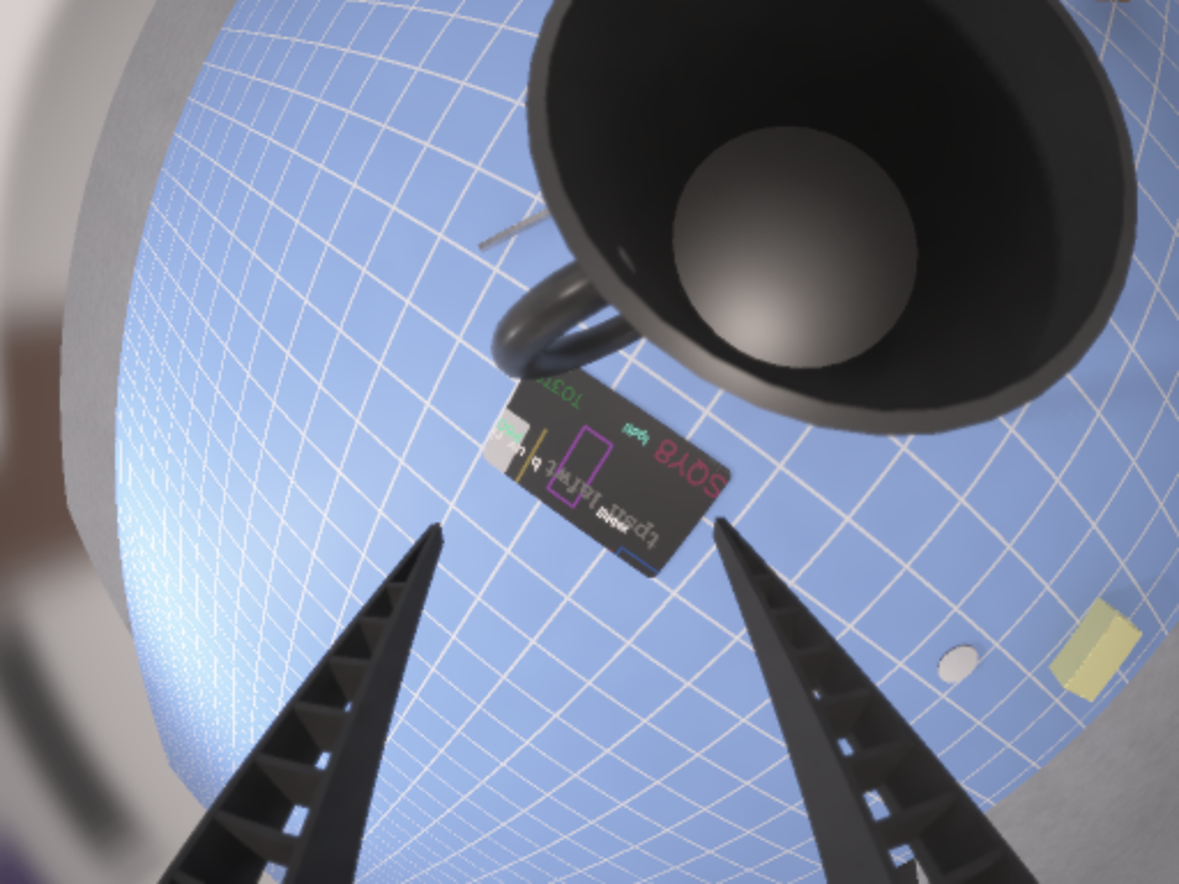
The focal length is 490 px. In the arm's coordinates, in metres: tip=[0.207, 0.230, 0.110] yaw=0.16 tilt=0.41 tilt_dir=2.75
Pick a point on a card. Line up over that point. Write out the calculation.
Card: at (606, 466)
Where the gripper would land: (628, 478)
Gap right in the picture ≈ -0.009 m
Gap up in the picture ≈ 0.003 m
Picture right, in the arm's axes = (cos(yaw), sin(yaw)) = (cos(0.16), sin(0.16)) = (0.987, 0.159)
Picture up, in the arm's axes = (-sin(yaw), cos(yaw)) = (-0.159, 0.987)
Move = gap right × picture right + gap up × picture up = -0.009 × (0.987, 0.159) + 0.003 × (-0.159, 0.987) = (-0.009, 0.002) m
Target = tip + move = (0.207, 0.230) + (-0.009, 0.002) = (0.198, 0.232) m
Distance to move = √((-0.009)² + 0.002²) = 0.009 m
Lined up before the move (within 0.02 m)? 0.009 < 0.02, so yes
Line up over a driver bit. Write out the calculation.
Driver bit: at (514, 229)
Where the gripper would land: (628, 478)
Gap right in the picture ≈ -0.043 m
Gap up in the picture ≈ 0.094 m
Picture right, in the arm's axes = (cos(yaw), sin(yaw)) = (cos(0.16), sin(0.16)) = (0.987, 0.159)
Picture up, in the arm's axes = (-sin(yaw), cos(yaw)) = (-0.159, 0.987)
Move = gap right × picture right + gap up × picture up = -0.043 × (0.987, 0.159) + 0.094 × (-0.159, 0.987) = (-0.057, 0.086) m
Target = tip + move = (0.207, 0.230) + (-0.057, 0.086) = (0.150, 0.316) m
Distance to move = √((-0.057)² + 0.086²) = 0.103 m
Lined up before the move (within 0.02 m)? 0.103 ≥ 0.02, so no
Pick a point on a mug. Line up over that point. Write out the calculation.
Mug: at (830, 201)
Where the gripper would land: (628, 478)
Gap right in the picture ≈ 0.072 m
Gap up in the picture ≈ 0.099 m
Picture right, in the arm's axes = (cos(yaw), sin(yaw)) = (cos(0.16), sin(0.16)) = (0.987, 0.159)
Picture up, in the arm's axes = (-sin(yaw), cos(yaw)) = (-0.159, 0.987)
Move = gap right × picture right + gap up × picture up = 0.072 × (0.987, 0.159) + 0.099 × (-0.159, 0.987) = (0.055, 0.109) m
Target = tip + move = (0.207, 0.230) + (0.055, 0.109) = (0.262, 0.339) m
Distance to move = √(0.055² + 0.109²) = 0.122 m
Lined up before the move (within 0.02 m)? 0.122 ≥ 0.02, so no
